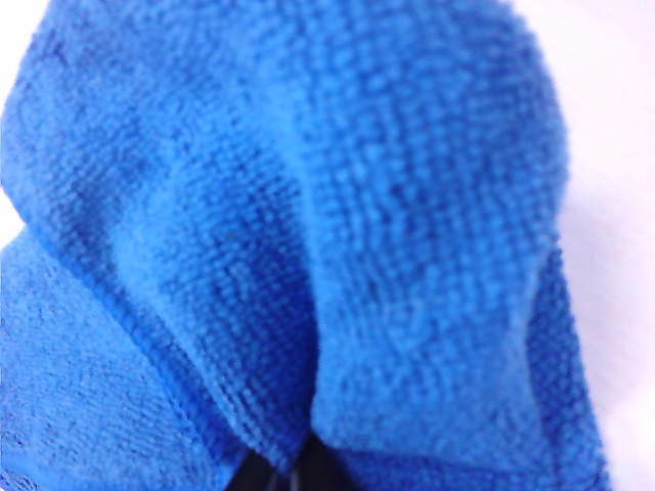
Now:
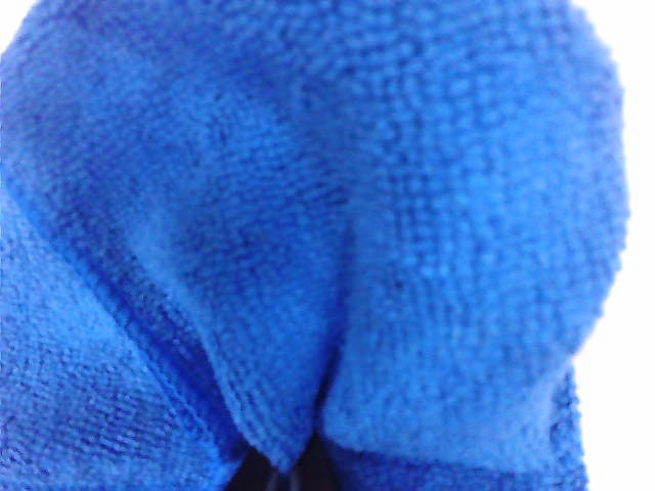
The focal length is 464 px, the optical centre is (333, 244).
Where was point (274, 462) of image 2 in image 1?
moved
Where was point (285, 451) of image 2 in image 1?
moved
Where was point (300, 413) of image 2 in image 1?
moved
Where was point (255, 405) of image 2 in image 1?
moved
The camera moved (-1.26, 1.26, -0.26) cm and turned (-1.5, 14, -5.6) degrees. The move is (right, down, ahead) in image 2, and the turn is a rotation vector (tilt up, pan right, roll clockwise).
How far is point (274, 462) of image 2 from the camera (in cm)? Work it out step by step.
Match in image 1: it moved, so can't triangulate
Depth ≈ 7.9 cm
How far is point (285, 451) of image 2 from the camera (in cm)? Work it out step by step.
Match in image 1: it moved, so can't triangulate
Depth ≈ 7.9 cm
